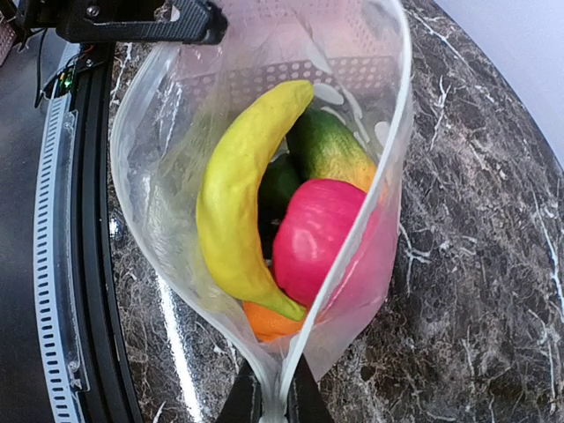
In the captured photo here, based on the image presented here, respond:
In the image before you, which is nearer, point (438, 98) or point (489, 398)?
point (489, 398)

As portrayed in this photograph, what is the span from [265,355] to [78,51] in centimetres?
64.0

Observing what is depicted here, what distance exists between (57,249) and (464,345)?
50.2 cm

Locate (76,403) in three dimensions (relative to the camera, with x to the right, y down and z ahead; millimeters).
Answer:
(-226, 219, 246)

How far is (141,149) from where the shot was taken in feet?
0.456

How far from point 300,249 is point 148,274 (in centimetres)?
22.1

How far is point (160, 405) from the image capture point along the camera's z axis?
255mm

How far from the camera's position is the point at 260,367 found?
3.21 inches

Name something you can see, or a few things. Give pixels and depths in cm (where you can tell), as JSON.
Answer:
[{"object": "zipper", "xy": [351, 241]}, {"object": "black rail", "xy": [92, 220], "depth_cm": 33.0}, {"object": "yellow banana", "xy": [234, 194], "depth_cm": 14.4}]

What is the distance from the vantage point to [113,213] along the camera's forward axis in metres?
0.333

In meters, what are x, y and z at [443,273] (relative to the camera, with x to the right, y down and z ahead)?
(0.194, 0.070, 0.302)

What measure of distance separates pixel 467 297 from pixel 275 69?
31.5 cm

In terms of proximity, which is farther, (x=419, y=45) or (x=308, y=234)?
(x=419, y=45)

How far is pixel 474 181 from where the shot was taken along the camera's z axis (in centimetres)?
34.5

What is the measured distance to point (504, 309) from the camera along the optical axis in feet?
0.926

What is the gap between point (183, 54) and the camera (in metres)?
0.136

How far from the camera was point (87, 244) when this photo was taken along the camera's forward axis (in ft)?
1.044

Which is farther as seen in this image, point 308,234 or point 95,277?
point 95,277
